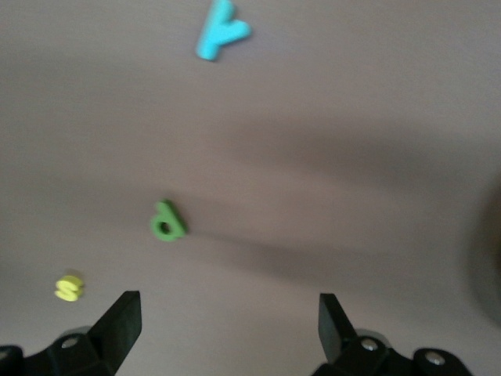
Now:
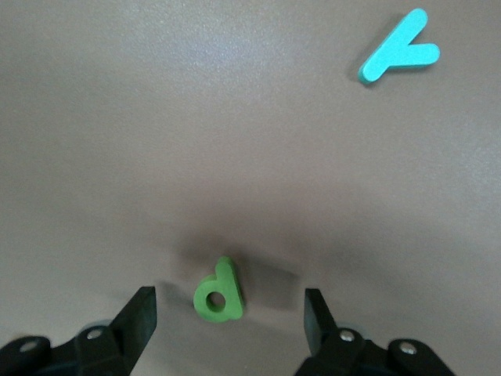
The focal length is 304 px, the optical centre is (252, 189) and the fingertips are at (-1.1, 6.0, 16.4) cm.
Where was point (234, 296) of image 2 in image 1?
[177, 224]
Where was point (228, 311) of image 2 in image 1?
[176, 233]
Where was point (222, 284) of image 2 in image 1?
[167, 217]
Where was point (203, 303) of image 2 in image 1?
[158, 230]
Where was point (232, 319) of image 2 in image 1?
[181, 237]
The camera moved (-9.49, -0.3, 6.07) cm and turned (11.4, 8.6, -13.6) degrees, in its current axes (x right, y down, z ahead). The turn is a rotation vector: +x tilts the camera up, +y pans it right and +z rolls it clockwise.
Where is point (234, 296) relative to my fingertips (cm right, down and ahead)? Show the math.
Match in image 1: (177, 224)
Lens distortion: small
Corrected for the turn = (177, 224) rotated by (-11.4, -8.6, 13.6) degrees = (108, 264)
Disparity in x = 108 - 234 = -126 px
Pixels from centre = 108 - 252 = -144 px
Depth = (focal length * move right - pixels from centre * move ahead) / disparity = (304 * (-9.49) - (-144) * 6.07) / (-126) = (-2884.96 - (-874.08)) / (-126) = -2010.88 / (-126) = 16.0 cm
Right of the camera = (x - centre x) * depth / focal length = (234 - 252) * 16.0 / 304 = -0.9 cm
Down from the camera = (y - centre y) * depth / focal length = (296 - 189) * 16.0 / 304 = 5.6 cm
Offset = (right, down, depth) - fingertips = (-0.9, 5.6, 16.0) - (-1.1, 6.0, 16.4) = (0.2, -0.4, -0.4) cm
Would closing now pinch that exact spot? yes
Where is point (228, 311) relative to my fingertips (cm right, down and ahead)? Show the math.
Match in image 1: (176, 233)
Lens distortion: small
Corrected for the turn = (176, 233) rotated by (-11.4, -8.6, 13.6) degrees = (104, 274)
Disparity in x = 104 - 228 = -124 px
Pixels from centre = 104 - 252 = -148 px
Depth = (focal length * move right - pixels from centre * move ahead) / disparity = (304 * (-9.49) - (-148) * 6.07) / (-124) = (-2884.96 - (-898.36)) / (-124) = -1986.6 / (-124) = 16.0 cm
Right of the camera = (x - centre x) * depth / focal length = (228 - 252) * 16.0 / 304 = -1.3 cm
Down from the camera = (y - centre y) * depth / focal length = (311 - 189) * 16.0 / 304 = 6.4 cm
Offset = (right, down, depth) - fingertips = (-1.3, 6.4, 16.0) - (-1.1, 6.0, 16.4) = (-0.2, 0.4, -0.4) cm
Would closing now pinch that exact spot? yes
